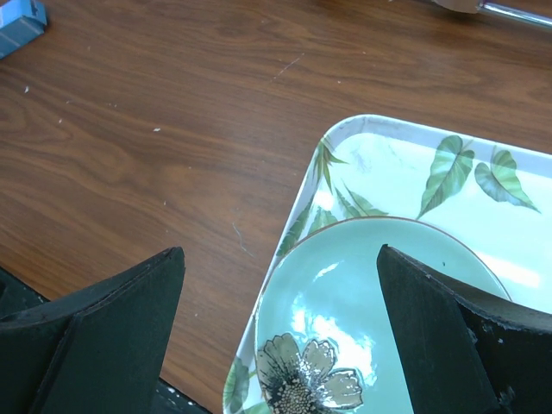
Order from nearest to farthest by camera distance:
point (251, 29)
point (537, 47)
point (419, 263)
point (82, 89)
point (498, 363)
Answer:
point (498, 363) < point (419, 263) < point (537, 47) < point (251, 29) < point (82, 89)

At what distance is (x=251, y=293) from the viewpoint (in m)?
0.32

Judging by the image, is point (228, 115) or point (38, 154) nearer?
point (228, 115)

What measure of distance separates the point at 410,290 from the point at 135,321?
87mm

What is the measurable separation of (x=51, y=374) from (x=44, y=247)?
0.41 metres

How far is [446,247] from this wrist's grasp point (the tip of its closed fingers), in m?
0.16

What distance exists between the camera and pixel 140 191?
0.38 m

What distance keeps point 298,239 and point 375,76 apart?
17.2 centimetres

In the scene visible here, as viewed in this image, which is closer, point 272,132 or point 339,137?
point 339,137

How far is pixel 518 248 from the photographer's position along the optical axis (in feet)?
0.84

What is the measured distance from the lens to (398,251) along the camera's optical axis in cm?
13.1

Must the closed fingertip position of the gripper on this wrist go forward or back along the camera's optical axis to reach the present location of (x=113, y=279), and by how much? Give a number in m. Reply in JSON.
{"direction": "back", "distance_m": 0.046}

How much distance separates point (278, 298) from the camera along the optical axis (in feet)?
0.94

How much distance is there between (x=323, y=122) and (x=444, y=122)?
108 millimetres

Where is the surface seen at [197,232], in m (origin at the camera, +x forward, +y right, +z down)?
(0.345, -0.087, 0.020)

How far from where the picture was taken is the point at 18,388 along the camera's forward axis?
0.06m

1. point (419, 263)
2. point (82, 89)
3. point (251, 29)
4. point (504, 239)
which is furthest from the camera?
point (82, 89)

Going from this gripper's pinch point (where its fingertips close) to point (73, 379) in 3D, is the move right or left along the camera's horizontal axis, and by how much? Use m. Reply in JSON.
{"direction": "left", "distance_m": 0.044}

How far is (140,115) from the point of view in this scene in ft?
1.29

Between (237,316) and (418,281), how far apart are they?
9.52 inches

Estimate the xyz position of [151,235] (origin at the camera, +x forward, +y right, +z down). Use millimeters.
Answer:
(360, -140, 25)

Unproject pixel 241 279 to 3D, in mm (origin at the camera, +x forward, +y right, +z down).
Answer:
(323, -40, 63)

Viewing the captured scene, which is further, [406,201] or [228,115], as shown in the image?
[228,115]

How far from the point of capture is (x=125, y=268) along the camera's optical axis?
0.36 meters

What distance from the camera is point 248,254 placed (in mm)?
325

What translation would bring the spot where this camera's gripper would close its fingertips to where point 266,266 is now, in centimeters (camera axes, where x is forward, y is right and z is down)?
(16.8, -1.3, 3.3)
